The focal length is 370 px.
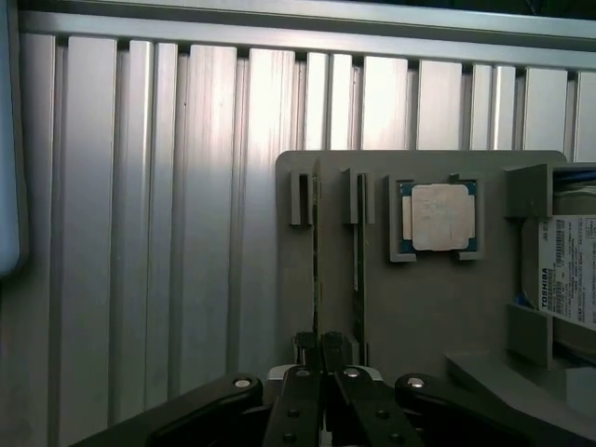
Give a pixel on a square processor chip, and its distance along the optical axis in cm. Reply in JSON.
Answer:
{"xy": [440, 216], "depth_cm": 23.7}

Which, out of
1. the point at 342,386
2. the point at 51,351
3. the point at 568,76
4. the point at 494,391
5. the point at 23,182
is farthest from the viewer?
the point at 568,76

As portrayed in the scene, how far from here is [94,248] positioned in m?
0.24

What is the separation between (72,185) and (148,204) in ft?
0.17

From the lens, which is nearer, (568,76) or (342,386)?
(342,386)

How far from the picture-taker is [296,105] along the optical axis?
253mm

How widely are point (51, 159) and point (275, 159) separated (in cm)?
14.8

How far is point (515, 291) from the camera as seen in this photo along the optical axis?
25.5 cm

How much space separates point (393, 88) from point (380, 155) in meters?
0.05

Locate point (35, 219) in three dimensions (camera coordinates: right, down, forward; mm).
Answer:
(-173, -6, 240)

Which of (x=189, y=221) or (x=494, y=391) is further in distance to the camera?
(x=189, y=221)

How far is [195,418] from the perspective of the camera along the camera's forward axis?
0.278ft

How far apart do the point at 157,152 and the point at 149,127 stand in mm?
18

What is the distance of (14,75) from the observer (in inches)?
8.66

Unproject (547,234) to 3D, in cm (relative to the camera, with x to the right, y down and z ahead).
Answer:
(15.5, 0.4, 22.4)

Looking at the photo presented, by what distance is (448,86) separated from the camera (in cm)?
25.9

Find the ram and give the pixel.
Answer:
(317, 252)

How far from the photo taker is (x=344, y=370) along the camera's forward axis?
0.11m

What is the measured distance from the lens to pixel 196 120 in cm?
24.8

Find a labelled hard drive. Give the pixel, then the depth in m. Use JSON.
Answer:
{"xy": [566, 278], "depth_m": 0.210}
